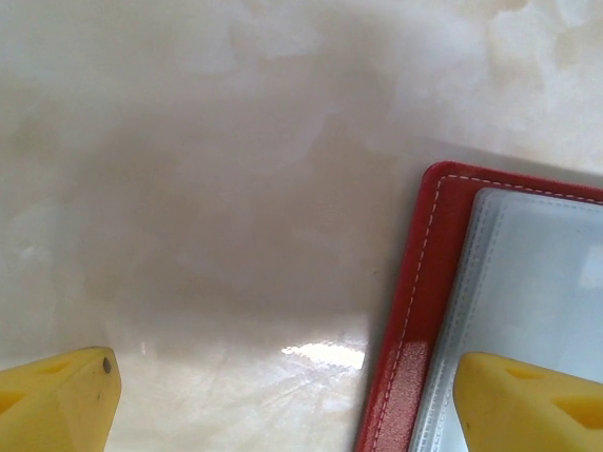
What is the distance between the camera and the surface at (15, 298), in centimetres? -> Depth: 9.5 cm.
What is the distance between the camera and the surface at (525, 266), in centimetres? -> Depth: 10.2 cm.
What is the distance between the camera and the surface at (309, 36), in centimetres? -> Depth: 9.2 cm.
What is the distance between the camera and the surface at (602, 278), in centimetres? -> Depth: 10.6 cm.
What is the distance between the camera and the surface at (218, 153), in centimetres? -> Depth: 9.5 cm.
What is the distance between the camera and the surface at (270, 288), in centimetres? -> Depth: 10.4 cm.
